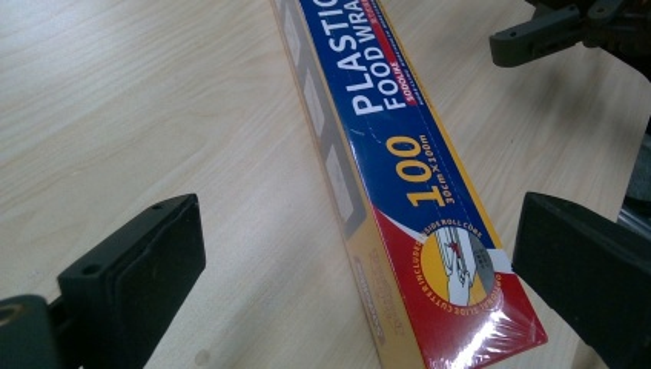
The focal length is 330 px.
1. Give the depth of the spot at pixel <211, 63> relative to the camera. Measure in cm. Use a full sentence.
The distance from the camera to the spot at pixel <211, 63> is 22.0 centimetres.
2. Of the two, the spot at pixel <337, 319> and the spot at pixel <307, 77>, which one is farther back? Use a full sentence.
Between the spot at pixel <337, 319> and the spot at pixel <307, 77>, the more distant from the lens is the spot at pixel <307, 77>.
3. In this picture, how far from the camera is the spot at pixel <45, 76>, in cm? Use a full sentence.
From the look of it, the spot at pixel <45, 76> is 19.4 centimetres from the camera.
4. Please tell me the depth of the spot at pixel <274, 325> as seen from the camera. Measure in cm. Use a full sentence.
The spot at pixel <274, 325> has a depth from the camera of 16.1 centimetres.
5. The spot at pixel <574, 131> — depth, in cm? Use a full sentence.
From the lens, the spot at pixel <574, 131> is about 25.7 centimetres away.
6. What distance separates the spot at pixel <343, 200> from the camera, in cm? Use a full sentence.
Measured from the camera, the spot at pixel <343, 200> is 17.0 centimetres away.
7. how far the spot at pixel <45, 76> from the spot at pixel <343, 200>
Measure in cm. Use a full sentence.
The actual distance between the spot at pixel <45, 76> and the spot at pixel <343, 200> is close to 18.9 centimetres.
